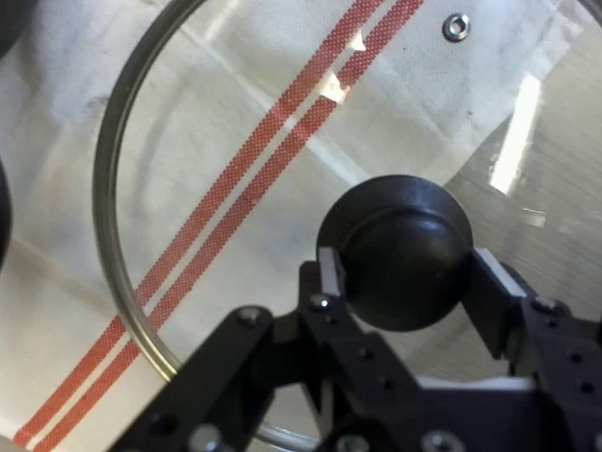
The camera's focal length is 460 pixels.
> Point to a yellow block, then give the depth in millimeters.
yellow block not found
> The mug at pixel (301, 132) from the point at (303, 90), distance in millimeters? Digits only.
not visible
